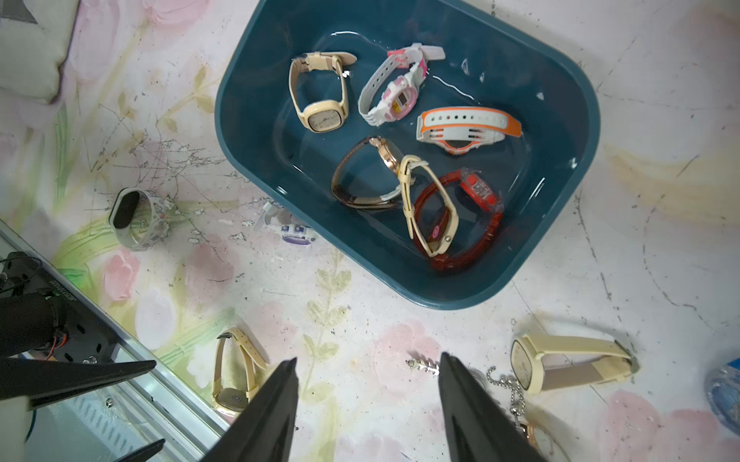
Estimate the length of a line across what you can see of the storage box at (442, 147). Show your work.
True size: about 24.3 cm
Edge pixels: (251, 18), (552, 222)
Size in pixels = sqrt((552 - 251)^2 + (222 - 18)^2) = 364 px
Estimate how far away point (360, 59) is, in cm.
23.7
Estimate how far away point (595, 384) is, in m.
0.191
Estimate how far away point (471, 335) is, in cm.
22.4
